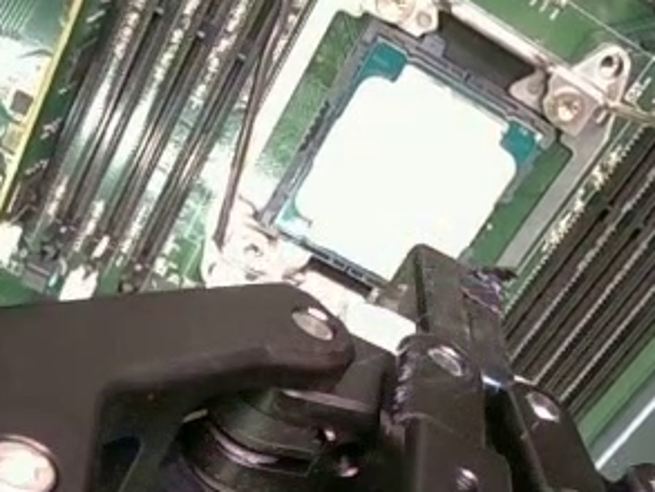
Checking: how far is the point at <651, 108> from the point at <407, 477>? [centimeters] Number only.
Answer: 15.4
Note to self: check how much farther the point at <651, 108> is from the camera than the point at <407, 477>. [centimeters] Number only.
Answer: 12.5
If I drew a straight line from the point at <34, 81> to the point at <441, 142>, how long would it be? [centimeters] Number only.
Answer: 9.7
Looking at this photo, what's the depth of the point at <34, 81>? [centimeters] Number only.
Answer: 21.9
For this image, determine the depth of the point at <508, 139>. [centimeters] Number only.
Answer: 21.1
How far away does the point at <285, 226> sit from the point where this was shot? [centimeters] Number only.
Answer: 22.3
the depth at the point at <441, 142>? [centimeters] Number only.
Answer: 21.1
